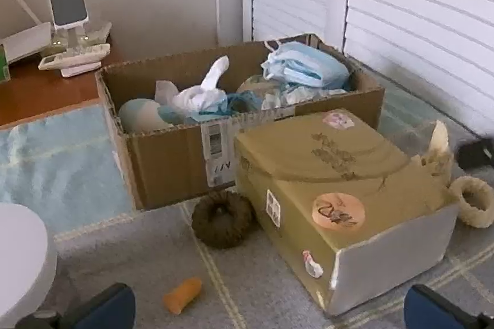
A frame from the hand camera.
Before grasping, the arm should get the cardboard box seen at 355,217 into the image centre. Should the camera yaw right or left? Right.
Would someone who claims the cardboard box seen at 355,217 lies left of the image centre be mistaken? Yes.
